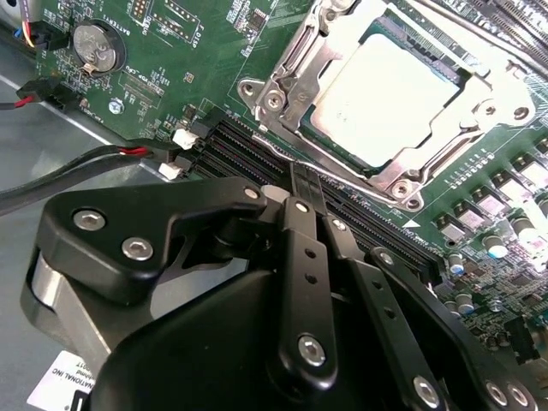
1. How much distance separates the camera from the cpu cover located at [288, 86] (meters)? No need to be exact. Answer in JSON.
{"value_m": 0.14}
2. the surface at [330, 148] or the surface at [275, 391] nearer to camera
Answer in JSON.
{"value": "surface at [275, 391]"}
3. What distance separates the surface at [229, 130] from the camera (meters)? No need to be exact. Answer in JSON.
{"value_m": 0.16}
